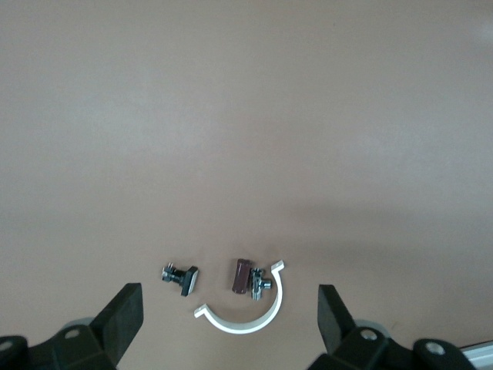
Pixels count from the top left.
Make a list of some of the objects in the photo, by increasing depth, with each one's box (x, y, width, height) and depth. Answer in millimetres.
- black metal bolt: [162, 263, 37, 33], 560 mm
- dark brown cylinder: [232, 259, 21, 35], 564 mm
- metal connector fitting: [250, 268, 22, 33], 571 mm
- white curved plastic part: [194, 261, 90, 74], 581 mm

